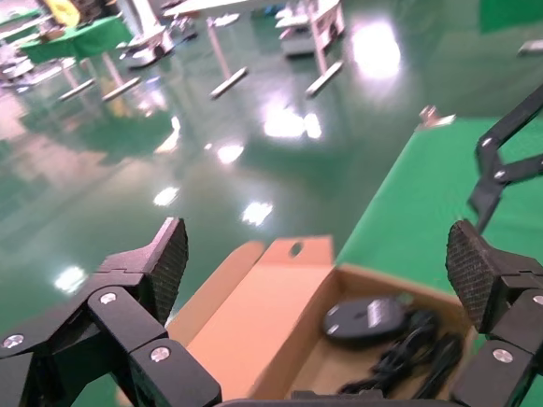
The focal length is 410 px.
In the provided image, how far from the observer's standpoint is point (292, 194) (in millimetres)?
2202

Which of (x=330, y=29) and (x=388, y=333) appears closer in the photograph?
(x=388, y=333)

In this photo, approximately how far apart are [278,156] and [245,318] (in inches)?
79.99

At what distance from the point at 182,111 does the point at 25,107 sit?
2467 millimetres

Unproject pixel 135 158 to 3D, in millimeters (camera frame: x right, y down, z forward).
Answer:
(-994, -331, 3036)

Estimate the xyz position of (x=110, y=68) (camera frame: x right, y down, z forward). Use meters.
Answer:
(-1.854, -1.565, 4.819)

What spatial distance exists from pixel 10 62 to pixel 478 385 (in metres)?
6.605

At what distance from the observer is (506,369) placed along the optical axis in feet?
0.253

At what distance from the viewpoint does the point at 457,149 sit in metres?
0.740

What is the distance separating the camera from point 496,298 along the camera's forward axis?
0.116 meters

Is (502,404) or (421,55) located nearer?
(502,404)

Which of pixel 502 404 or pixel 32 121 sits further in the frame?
pixel 32 121

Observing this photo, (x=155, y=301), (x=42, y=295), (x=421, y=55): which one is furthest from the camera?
(x=421, y=55)

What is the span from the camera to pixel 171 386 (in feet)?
0.256

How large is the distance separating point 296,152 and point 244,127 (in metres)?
0.598

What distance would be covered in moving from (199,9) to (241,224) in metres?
1.692

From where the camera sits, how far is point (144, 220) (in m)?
2.387

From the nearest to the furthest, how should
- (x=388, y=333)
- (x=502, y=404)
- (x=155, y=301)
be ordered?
(x=502, y=404)
(x=155, y=301)
(x=388, y=333)

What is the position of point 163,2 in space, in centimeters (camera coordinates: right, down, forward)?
(-125.1, -234.0, 480.4)

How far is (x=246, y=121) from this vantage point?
3.009 metres

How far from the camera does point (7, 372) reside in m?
0.084

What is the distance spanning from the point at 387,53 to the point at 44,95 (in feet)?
13.029

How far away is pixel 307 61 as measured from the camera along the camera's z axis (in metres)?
3.598
